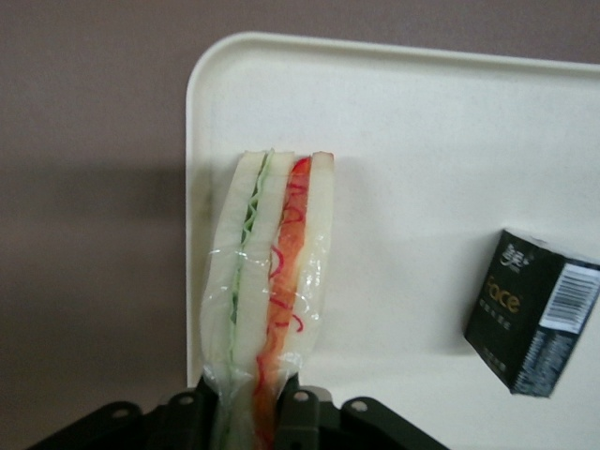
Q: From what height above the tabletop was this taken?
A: ~20.4 centimeters.
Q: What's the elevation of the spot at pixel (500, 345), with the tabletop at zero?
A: ~3.7 centimeters.
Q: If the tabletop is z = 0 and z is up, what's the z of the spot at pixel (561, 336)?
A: ~5.4 centimeters.
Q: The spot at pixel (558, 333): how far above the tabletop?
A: ~5.4 centimeters.
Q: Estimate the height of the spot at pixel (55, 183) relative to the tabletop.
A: ~0.0 centimeters.
